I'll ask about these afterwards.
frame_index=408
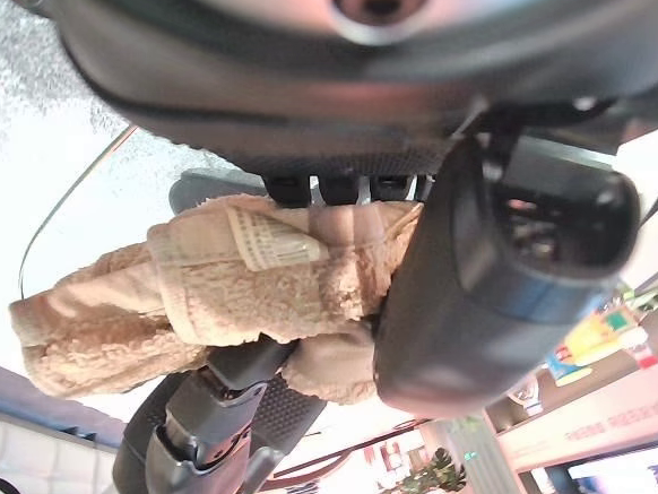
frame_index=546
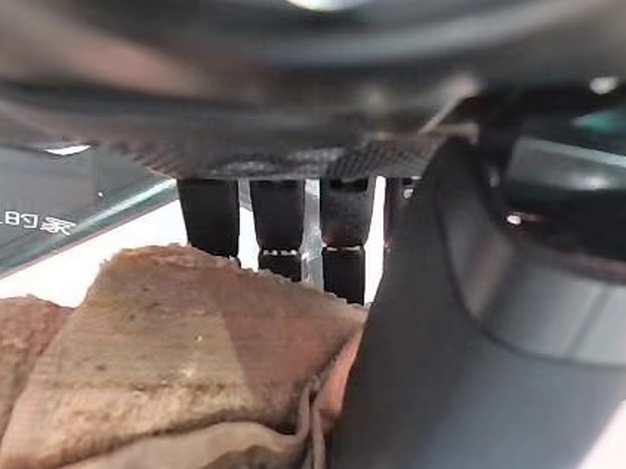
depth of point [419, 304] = 6.3 cm
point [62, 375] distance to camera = 8.3 cm
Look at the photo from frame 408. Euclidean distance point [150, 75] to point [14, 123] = 71.6 cm
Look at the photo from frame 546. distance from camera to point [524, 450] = 6.1 cm
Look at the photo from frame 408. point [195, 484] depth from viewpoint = 15.8 cm
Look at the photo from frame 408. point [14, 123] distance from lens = 57.9 cm
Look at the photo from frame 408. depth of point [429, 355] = 7.9 cm
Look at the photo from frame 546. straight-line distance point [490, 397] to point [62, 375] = 7.7 cm
